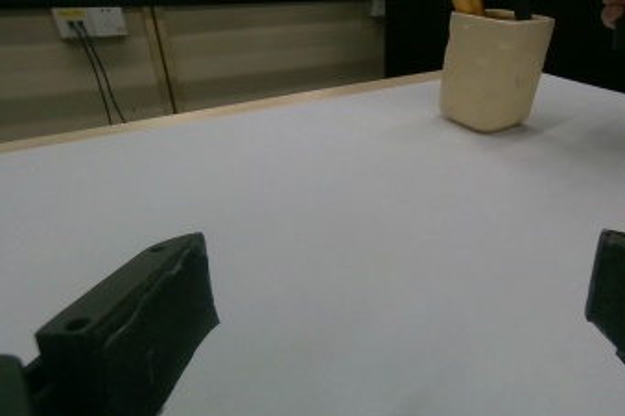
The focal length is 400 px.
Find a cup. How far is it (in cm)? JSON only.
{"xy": [496, 48], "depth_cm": 37.1}
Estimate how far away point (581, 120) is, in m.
0.470
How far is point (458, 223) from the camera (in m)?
0.279
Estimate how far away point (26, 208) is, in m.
0.274
